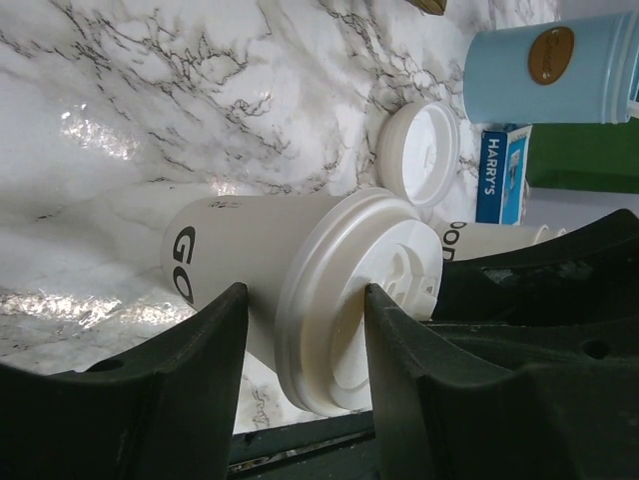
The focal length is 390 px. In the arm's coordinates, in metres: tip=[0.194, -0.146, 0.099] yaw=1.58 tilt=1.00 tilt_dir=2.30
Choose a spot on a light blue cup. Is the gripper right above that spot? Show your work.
Light blue cup: at (597, 85)
Spot straight below the gripper: (305, 294)
Error right in the picture ~ 0.373 m
Error up in the picture ~ 0.102 m
Picture right, in the arm's axes = (cos(yaw), sin(yaw)) = (cos(1.58), sin(1.58)) = (-0.009, 1.000)
Picture up, in the arm's axes = (-sin(yaw), cos(yaw)) = (-1.000, -0.009)
Move = error right * picture right + error up * picture up = 0.373 * (-0.009, 1.000) + 0.102 * (-1.000, -0.009) = (-0.105, 0.372) m
New position = tip + move = (0.194, -0.146) + (-0.105, 0.372) = (0.089, 0.226) m
Length of the move = sqrt((-0.105)**2 + 0.372**2) = 0.387 m
Lined up (within 0.02 m)? 0.387 >= 0.02, so no
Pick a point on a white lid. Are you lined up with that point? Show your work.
White lid: at (417, 145)
Spot straight below the gripper: (305, 294)
Error right in the picture ~ 0.221 m
Error up in the picture ~ 0.047 m
Picture right, in the arm's axes = (cos(yaw), sin(yaw)) = (cos(1.58), sin(1.58)) = (-0.009, 1.000)
Picture up, in the arm's axes = (-sin(yaw), cos(yaw)) = (-1.000, -0.009)
Move = error right * picture right + error up * picture up = 0.221 * (-0.009, 1.000) + 0.047 * (-1.000, -0.009) = (-0.049, 0.221) m
New position = tip + move = (0.194, -0.146) + (-0.049, 0.221) = (0.145, 0.075) m
Length of the move = sqrt((-0.049)**2 + 0.221**2) = 0.226 m
Lined up (within 0.02 m)? 0.226 >= 0.02, so no
